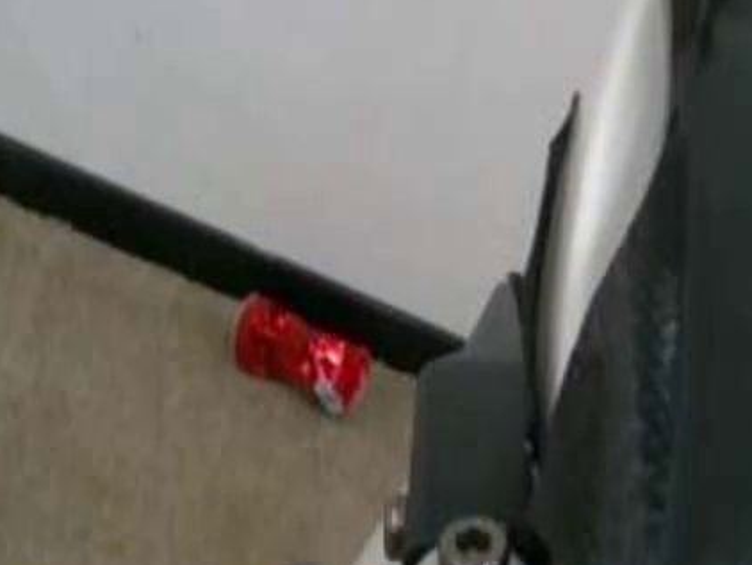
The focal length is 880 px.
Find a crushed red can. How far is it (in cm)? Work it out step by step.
Position in the image: (302, 352)
Edge pixels: (236, 325), (364, 388)
Apparent size = √((364 - 236)² + (388 - 325)²) = 143 px
True size ≈ 13.2 cm
Depth = focal length · true size / apparent size = 880 · 13.2 / 143 = 81.2 cm
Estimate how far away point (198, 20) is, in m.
0.781
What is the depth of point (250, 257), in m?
0.900
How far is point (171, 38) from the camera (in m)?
0.790
